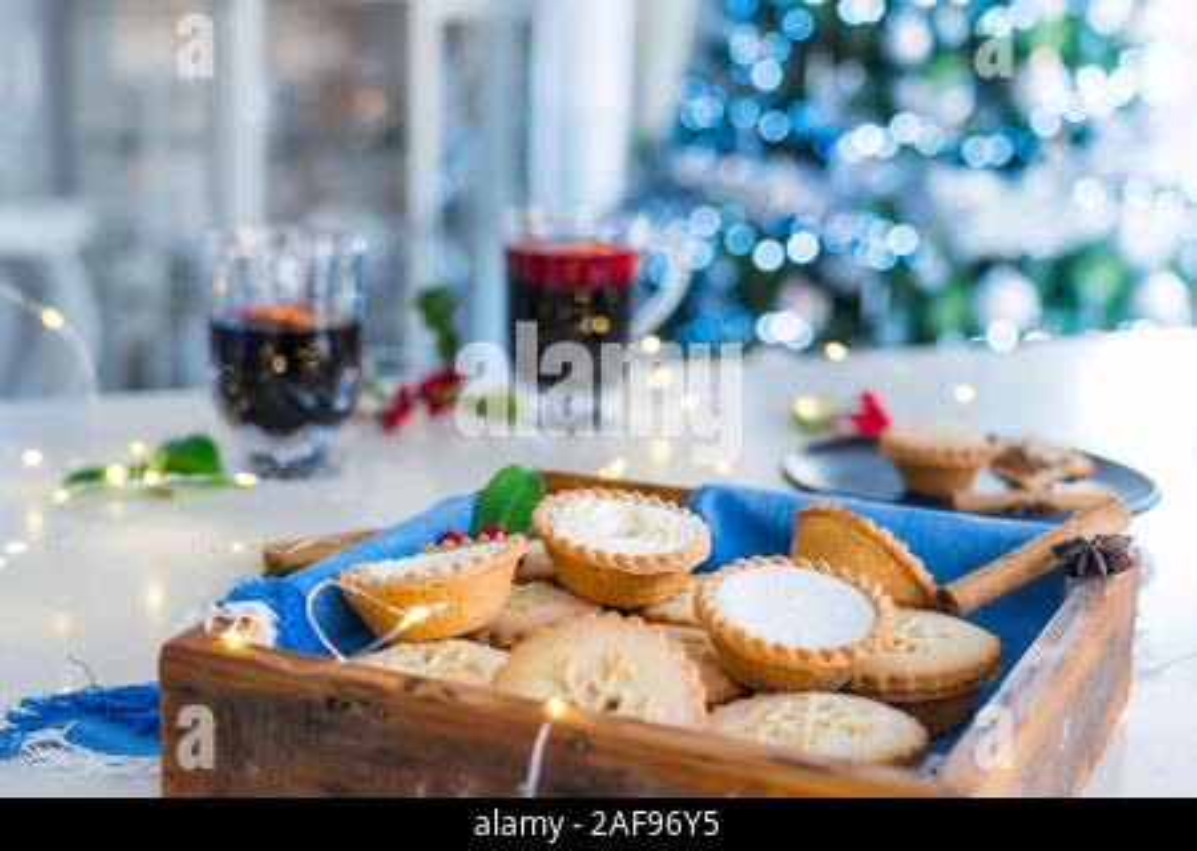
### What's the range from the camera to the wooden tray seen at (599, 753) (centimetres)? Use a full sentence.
The wooden tray seen at (599, 753) lies at roughly 84.5 centimeters from the camera.

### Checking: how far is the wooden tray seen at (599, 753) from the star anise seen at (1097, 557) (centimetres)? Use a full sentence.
The segment joining the wooden tray seen at (599, 753) and the star anise seen at (1097, 557) has a length of 25.0 centimeters.

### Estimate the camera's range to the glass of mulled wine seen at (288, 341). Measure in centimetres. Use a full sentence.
Judging by eye, the glass of mulled wine seen at (288, 341) is 136.0 centimeters from the camera.

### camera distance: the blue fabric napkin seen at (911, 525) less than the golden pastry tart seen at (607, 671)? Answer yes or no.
No.

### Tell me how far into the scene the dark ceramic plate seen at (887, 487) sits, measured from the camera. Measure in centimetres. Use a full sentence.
The dark ceramic plate seen at (887, 487) is at a depth of 132.9 centimeters.

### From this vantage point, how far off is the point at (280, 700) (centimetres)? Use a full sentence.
The camera is separated from the point at (280, 700) by 88.3 centimeters.

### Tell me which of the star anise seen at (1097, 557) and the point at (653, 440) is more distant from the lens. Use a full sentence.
Of the star anise seen at (1097, 557) and the point at (653, 440), the more distant from the viewpoint is the point at (653, 440).

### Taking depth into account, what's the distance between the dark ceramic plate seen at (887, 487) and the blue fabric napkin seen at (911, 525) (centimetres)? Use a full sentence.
In the real scene, the dark ceramic plate seen at (887, 487) and the blue fabric napkin seen at (911, 525) are separated by 24.5 centimeters, point to point.

